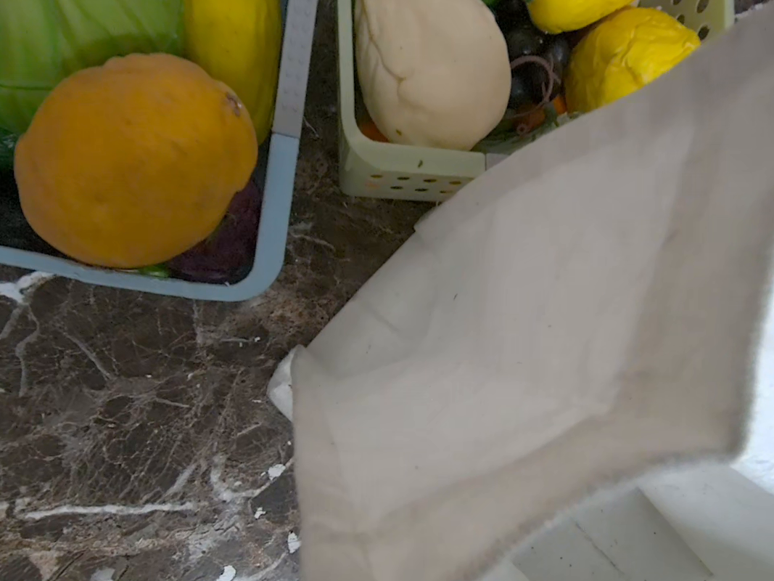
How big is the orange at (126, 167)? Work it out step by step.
Actual size ≈ 7.8 cm
Edges: (67, 255), (197, 65)
Apparent size = sqrt((197 - 67)^2 + (255 - 65)^2) = 230 px
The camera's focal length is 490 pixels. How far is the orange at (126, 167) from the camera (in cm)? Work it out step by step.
Distance from the camera = focal length * actual size / apparent size = 490 * 7.8 / 230 = 16.6 cm
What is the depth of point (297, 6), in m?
0.20
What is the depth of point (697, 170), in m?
0.08
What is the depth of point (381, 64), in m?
0.22
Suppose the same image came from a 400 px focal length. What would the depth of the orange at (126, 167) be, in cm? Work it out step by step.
Distance from the camera = focal length * actual size / apparent size = 400 * 7.8 / 230 = 13.6 cm
